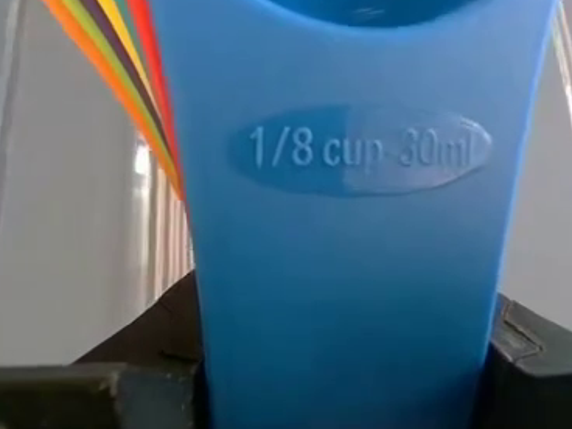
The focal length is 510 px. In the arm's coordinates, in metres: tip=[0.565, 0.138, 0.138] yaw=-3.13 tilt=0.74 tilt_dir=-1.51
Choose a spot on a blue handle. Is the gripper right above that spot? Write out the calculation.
Blue handle: pixel (362, 213)
Where the gripper would land: (334, 270)
Offset right in the image ≈ 0.001 m
Offset up in the image ≈ -0.005 m, after correcting for the viewing angle (in raw pixels, the point is above the landing spot)
Image right, in the arm's axes = (cos(yaw), sin(yaw)) = (cos(-3.13), sin(-3.13)) = (-1.000, -0.012)
Image up, in the arm's axes = (-sin(yaw), cos(yaw)) = (0.012, -1.000)
Move = offset right · image right + offset up · image up = 0.001 · (-1.000, -0.012) + (-0.005) · (0.012, -1.000) = (-0.001, 0.005) m
Target = tip + move = (0.565, 0.138) + (-0.001, 0.005) = (0.564, 0.143) m
Length of the move = √((-0.001)² + 0.005²) = 0.005 m
Lined up (within 0.02 m)? 0.005 < 0.02, so yes
